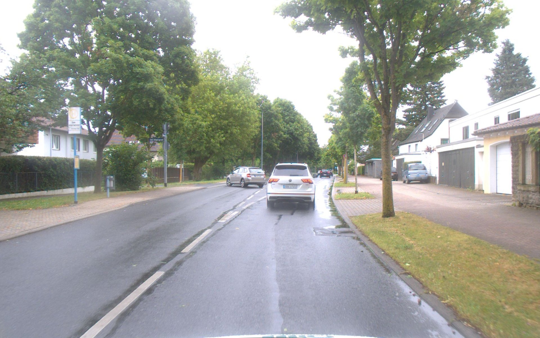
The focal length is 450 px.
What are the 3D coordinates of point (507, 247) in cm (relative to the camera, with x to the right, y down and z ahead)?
(381, 126, 742)

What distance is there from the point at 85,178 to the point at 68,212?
18.6 meters

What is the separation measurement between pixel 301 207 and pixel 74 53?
13563mm

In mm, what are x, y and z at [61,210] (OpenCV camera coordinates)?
(-6594, 1314, 14072)

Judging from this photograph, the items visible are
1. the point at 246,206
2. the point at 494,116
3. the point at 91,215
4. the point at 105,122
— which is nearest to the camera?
the point at 91,215

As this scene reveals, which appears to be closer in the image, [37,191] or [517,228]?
[517,228]

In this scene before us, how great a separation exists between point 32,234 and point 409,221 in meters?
8.71

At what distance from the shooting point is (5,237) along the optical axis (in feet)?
29.3

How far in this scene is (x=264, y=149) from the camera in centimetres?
7458

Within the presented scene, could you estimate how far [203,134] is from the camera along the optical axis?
44.0m

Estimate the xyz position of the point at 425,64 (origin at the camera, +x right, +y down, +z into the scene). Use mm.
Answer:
(4205, -2679, 12594)

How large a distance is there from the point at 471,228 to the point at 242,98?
1738 inches

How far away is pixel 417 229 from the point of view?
1020cm

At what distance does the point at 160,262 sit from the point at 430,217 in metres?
7.95

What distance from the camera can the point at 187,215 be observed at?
1392 cm

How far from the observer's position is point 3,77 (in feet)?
53.2

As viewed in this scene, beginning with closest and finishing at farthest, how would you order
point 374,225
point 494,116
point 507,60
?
point 374,225, point 494,116, point 507,60

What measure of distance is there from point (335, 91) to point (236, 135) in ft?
53.3

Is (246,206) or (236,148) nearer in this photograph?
(246,206)

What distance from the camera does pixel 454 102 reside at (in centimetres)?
6858

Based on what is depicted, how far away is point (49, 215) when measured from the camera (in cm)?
1266

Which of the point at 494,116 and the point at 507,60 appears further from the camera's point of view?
the point at 507,60

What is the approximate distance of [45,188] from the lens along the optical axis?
2535 centimetres
